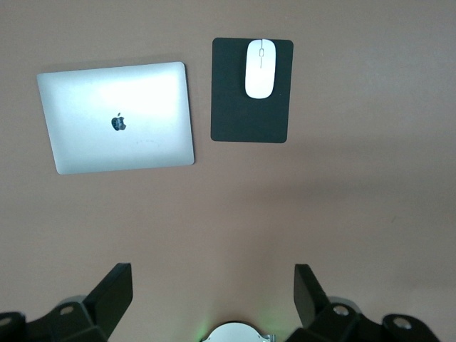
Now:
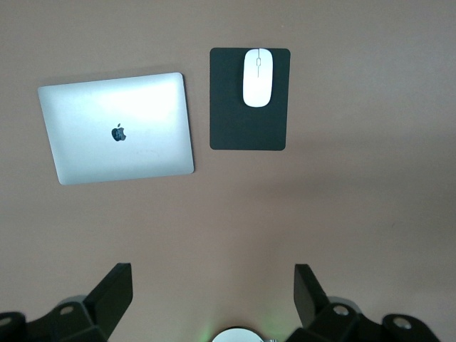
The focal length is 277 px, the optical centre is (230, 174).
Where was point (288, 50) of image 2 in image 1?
[291, 42]
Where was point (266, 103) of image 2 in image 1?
[268, 95]
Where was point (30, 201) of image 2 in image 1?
[27, 190]
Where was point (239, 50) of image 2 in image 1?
[241, 41]
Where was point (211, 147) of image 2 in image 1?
[212, 139]
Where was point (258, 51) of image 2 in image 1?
[261, 42]
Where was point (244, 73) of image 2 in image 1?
[246, 64]
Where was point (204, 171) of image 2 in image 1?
[205, 163]
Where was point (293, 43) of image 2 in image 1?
[297, 35]
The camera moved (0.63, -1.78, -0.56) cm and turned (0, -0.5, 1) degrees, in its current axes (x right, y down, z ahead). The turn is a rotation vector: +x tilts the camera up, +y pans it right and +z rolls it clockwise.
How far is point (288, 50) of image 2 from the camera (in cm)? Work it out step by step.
In image 1: (291, 42)
Lens distortion: small
Without the rotation = (291, 42) rotated by (0, 0.5, -1) degrees = (291, 41)
Parallax in y = 41 - 50 = -9 px, too small to triangulate
Depth by eye ≈ 56.3 cm
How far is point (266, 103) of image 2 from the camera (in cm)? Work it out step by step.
In image 1: (268, 95)
Lens distortion: small
Without the rotation = (268, 95) rotated by (0, 0.5, -1) degrees = (269, 94)
Parallax in y = 94 - 103 = -9 px, too small to triangulate
Depth by eye ≈ 57.4 cm
